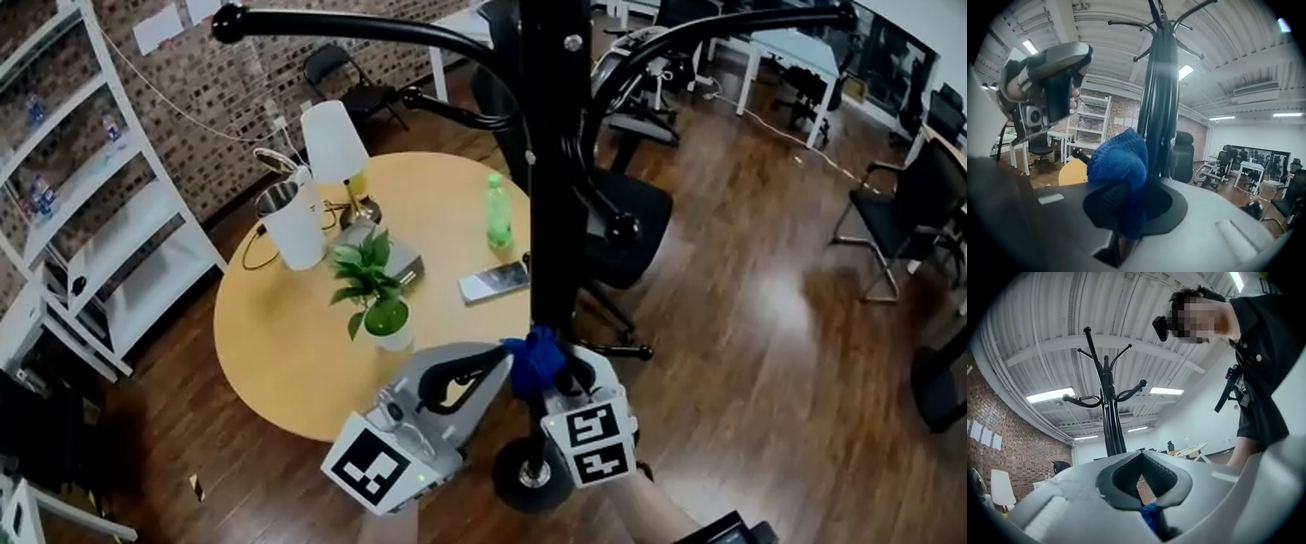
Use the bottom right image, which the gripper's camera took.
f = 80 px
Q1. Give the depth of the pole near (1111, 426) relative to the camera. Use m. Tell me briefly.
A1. Estimated at 0.20 m.

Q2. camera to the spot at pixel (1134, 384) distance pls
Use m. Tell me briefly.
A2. Maybe 2.37 m.

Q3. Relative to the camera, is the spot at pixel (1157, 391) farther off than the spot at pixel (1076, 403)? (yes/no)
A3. yes

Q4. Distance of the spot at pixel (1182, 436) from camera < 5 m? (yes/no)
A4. yes

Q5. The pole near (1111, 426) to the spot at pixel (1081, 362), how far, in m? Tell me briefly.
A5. About 1.89 m, straight-line.

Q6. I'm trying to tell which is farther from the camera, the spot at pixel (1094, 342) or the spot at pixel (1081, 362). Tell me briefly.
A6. the spot at pixel (1081, 362)

